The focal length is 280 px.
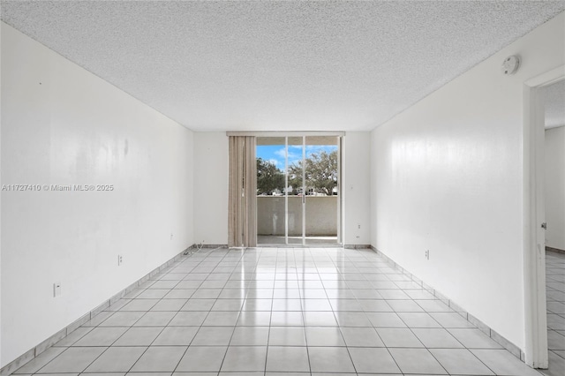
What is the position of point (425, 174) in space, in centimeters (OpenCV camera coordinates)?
(183, -18, 363)

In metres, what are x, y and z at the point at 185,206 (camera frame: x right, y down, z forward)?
(-1.91, 0.38, 5.59)

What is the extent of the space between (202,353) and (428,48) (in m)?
3.10

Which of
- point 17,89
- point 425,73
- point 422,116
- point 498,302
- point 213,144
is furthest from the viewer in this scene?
point 213,144

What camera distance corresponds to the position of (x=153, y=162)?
4223 millimetres

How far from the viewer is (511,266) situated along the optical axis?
228 cm

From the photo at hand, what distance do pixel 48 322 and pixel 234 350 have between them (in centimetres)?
153

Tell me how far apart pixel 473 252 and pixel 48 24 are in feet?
13.1

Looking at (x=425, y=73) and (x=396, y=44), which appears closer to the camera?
(x=396, y=44)

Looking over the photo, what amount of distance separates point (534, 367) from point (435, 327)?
724mm

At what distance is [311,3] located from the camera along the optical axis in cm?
178

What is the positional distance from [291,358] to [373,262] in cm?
319

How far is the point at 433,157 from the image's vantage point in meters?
3.41

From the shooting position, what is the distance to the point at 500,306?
2.38 m

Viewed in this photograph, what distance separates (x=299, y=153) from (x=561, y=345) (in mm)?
4847

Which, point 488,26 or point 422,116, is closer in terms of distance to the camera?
point 488,26

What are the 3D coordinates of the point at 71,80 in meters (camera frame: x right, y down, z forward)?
(-1.93, -0.98, 2.58)

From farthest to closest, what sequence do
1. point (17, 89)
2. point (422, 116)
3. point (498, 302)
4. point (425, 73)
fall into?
point (422, 116), point (425, 73), point (498, 302), point (17, 89)

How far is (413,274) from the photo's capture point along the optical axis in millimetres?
3979

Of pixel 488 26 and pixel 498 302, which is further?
pixel 498 302

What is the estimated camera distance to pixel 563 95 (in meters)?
3.65

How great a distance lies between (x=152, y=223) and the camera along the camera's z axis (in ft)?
13.6

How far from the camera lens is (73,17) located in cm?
192
